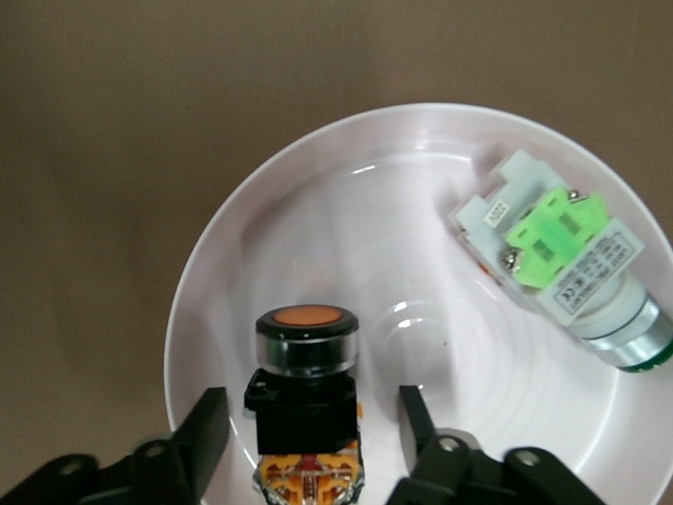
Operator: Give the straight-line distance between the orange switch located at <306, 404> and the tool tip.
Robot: Close to 3.8 cm.
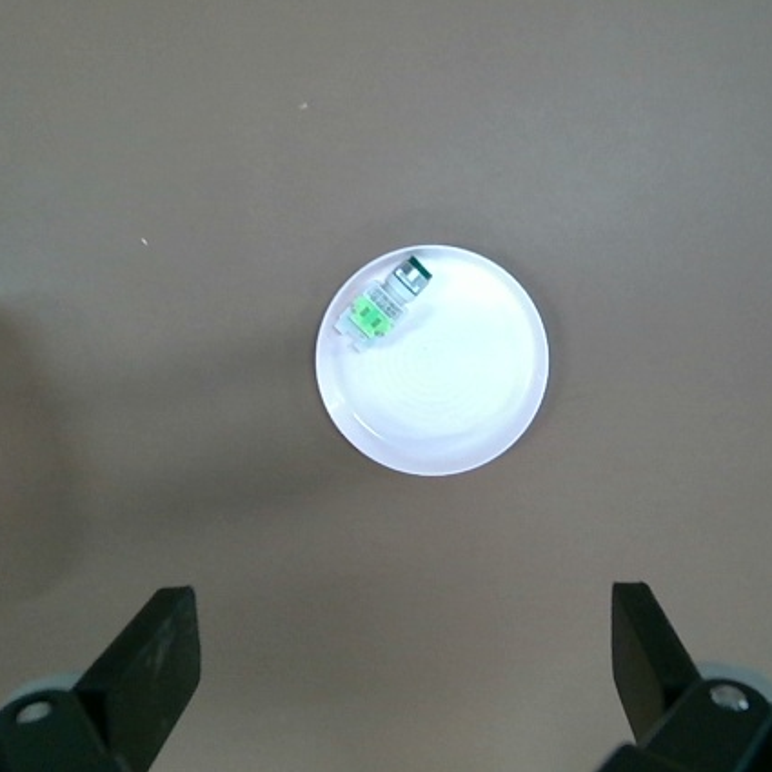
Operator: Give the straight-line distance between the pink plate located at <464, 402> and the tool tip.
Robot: Close to 41.2 cm.
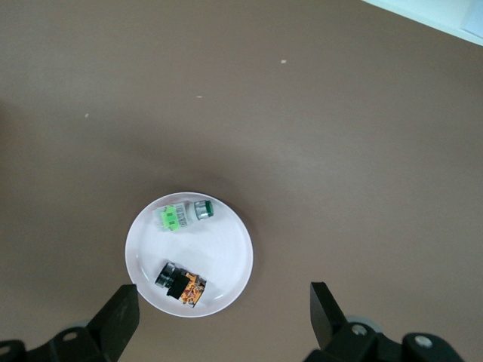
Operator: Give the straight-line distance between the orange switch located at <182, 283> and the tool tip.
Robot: Close to 27.0 cm.
